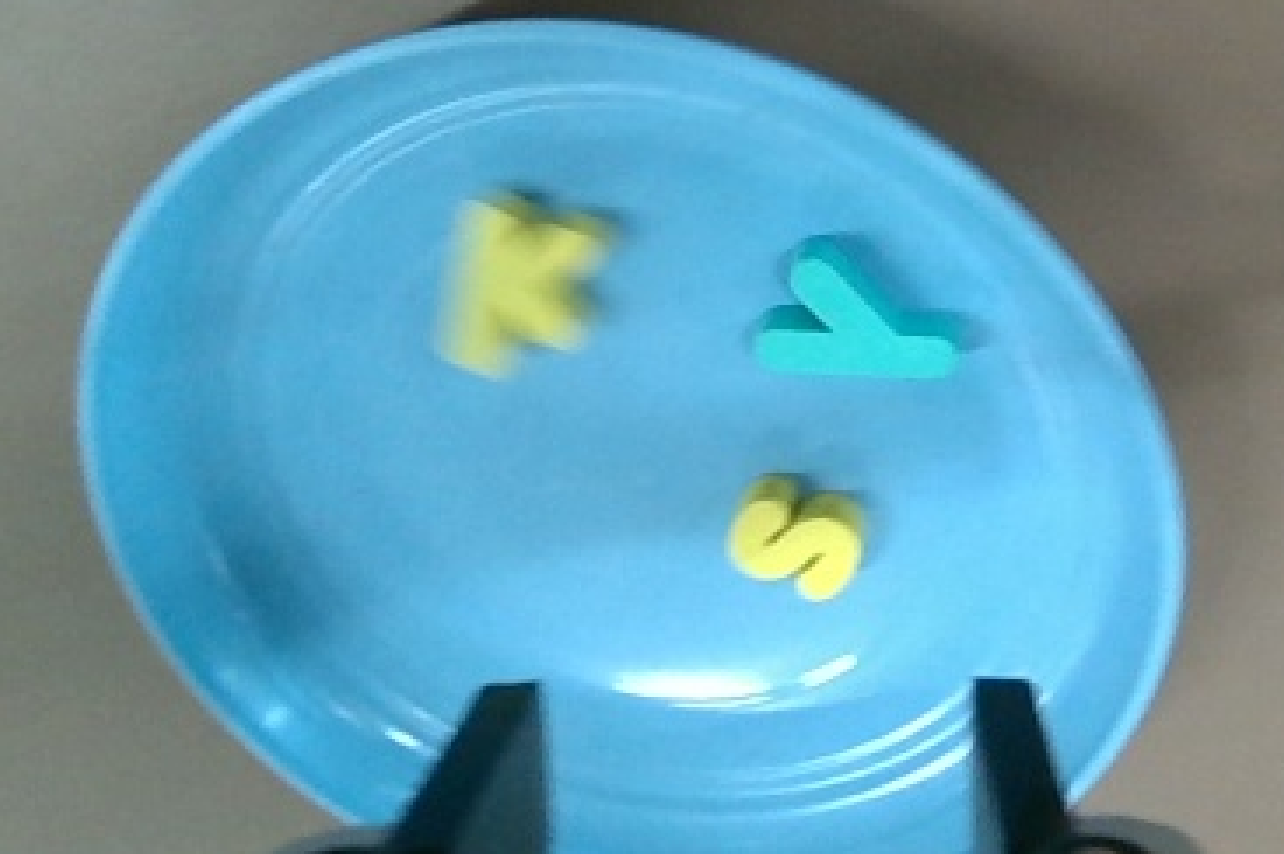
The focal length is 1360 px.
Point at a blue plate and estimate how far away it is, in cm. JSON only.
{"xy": [362, 526], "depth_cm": 26.7}
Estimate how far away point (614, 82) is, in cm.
21.6
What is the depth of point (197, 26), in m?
0.232
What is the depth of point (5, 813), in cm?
33.3
